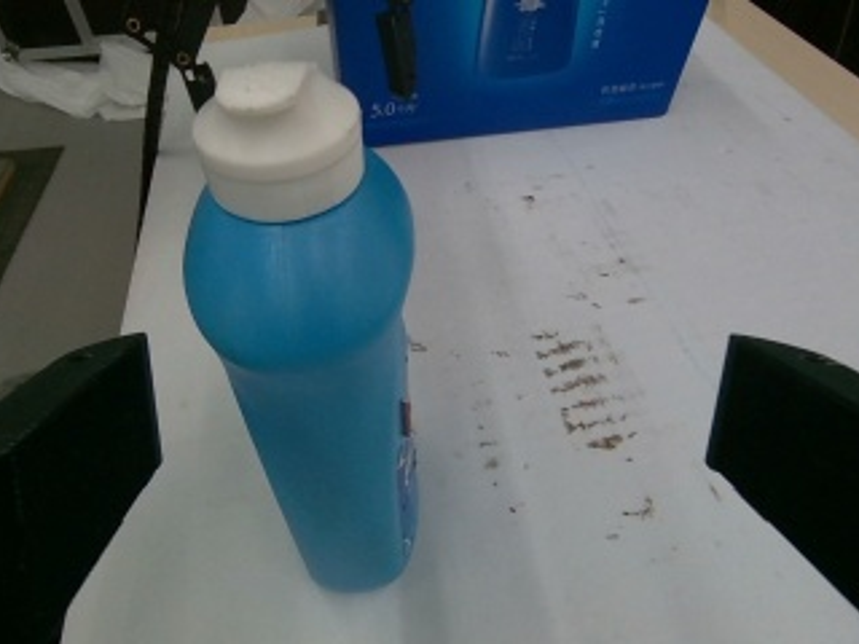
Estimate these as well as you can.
Q1. If the robot shifts sideways to the camera's left, does it go away from or toward the cap at column 277, row 135?
A1. Toward

Q2. If the items were numbered upward starting from the bottom of the picture, which of the blue bottle at column 301, row 232 or the cap at column 277, row 135 gets the larger number?
A2. The cap

